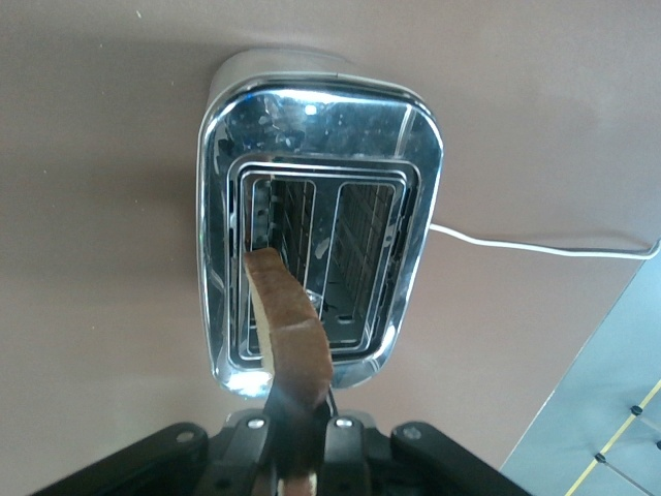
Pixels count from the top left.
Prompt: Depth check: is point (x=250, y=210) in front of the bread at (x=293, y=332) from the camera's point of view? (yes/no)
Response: no

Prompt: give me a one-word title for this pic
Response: Toasting

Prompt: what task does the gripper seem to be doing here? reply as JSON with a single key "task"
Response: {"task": "putting a slice of bread into a toaster"}

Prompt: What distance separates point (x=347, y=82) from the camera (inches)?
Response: about 8.8 inches

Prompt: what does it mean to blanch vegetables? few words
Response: boil briefly, then chill in ice water

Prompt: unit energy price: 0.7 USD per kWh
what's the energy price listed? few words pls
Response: 0.7 USD per kWh

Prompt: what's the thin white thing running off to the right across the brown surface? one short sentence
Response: It's a white cable.

